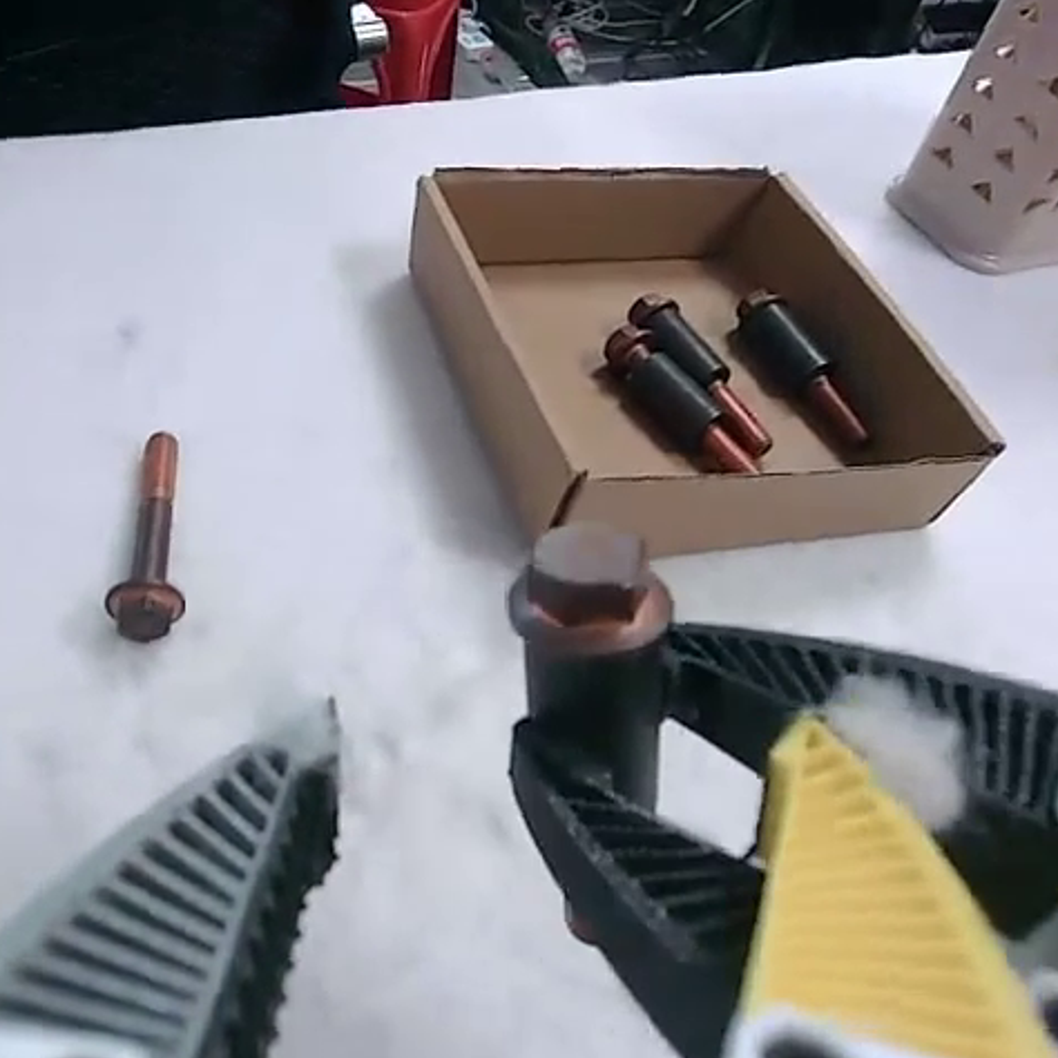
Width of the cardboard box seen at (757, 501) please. approximately 16.6 cm
